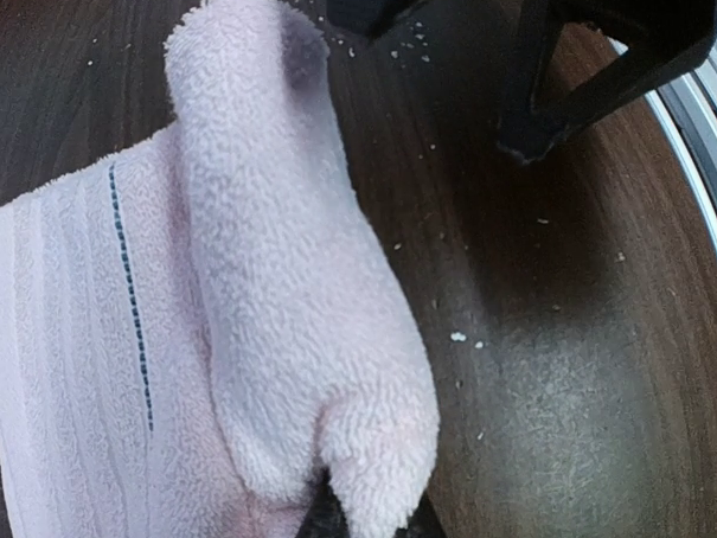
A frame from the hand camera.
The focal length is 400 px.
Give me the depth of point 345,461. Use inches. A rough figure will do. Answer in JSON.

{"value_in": 3}

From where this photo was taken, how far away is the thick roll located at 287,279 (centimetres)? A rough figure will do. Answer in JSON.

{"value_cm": 8}

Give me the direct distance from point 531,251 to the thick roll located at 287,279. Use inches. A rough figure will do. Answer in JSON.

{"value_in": 3}

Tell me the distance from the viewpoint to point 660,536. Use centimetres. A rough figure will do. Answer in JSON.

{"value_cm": 9}

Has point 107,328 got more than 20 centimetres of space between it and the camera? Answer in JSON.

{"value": false}

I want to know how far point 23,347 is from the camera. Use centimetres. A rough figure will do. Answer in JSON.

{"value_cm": 11}

